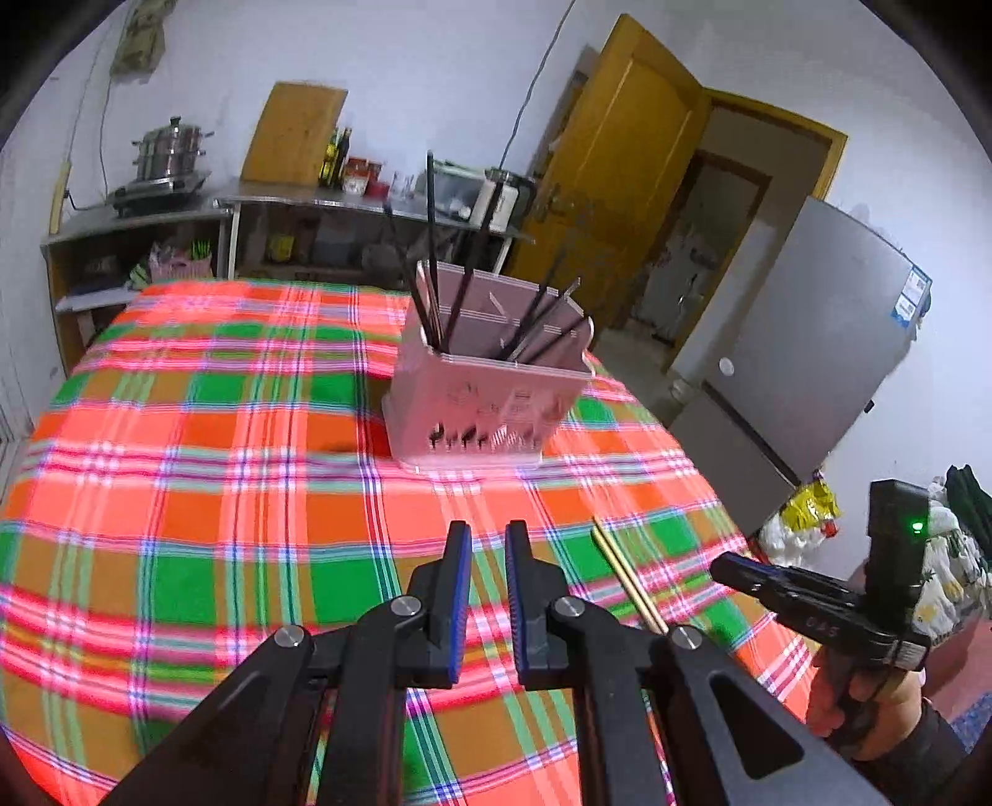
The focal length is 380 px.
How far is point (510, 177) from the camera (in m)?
1.182
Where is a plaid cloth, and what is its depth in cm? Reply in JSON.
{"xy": [208, 491], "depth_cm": 21.2}
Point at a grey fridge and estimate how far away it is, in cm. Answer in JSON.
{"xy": [804, 376], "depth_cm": 83.0}
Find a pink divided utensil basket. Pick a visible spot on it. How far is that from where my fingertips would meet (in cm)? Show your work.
Where the fingertips would meet: at (491, 533), depth ≈ 13.1 cm
Pink divided utensil basket: at (463, 410), depth ≈ 28.6 cm
Forward = object depth − fingertip depth = 28.6 − 13.1 = 15.5 cm
Right of the fingertips ≈ -2.1 cm
Down from the fingertips ≈ -5.3 cm
Distance = √(forward² + right² + down²) = √(15.5² + (-2.1)² + (-5.3)²) = 16.5 cm
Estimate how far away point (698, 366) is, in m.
2.778
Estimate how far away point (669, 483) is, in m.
0.415
